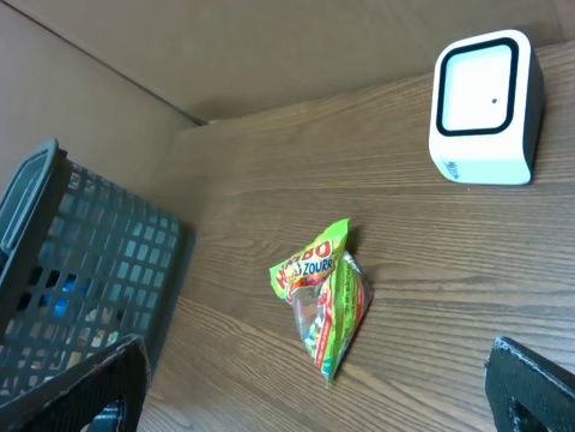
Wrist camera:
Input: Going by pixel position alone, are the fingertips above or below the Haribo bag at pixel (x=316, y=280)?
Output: below
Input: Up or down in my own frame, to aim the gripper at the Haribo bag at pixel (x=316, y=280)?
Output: down
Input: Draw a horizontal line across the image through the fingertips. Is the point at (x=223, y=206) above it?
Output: yes
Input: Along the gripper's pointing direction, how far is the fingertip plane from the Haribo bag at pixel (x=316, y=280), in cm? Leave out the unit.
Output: 29.5
